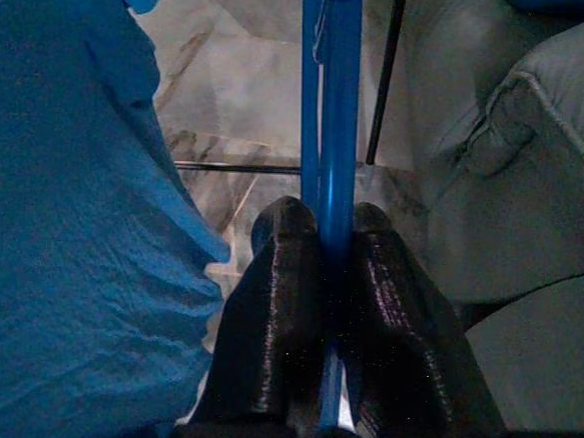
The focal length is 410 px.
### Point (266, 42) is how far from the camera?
around 1075 mm

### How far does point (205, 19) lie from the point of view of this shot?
around 1118 mm

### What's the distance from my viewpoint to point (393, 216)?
around 827 mm

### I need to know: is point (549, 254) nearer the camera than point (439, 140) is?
yes

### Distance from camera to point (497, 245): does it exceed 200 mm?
yes

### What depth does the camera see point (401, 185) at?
around 851 mm

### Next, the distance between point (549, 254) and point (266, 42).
around 895 mm

